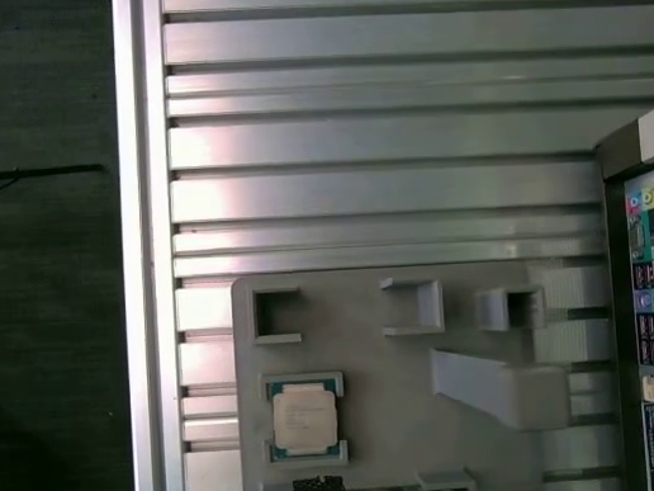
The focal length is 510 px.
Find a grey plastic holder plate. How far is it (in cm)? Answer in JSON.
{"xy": [403, 432], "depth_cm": 36.3}
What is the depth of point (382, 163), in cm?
37.7
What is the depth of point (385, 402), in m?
0.363
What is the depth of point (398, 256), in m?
0.374
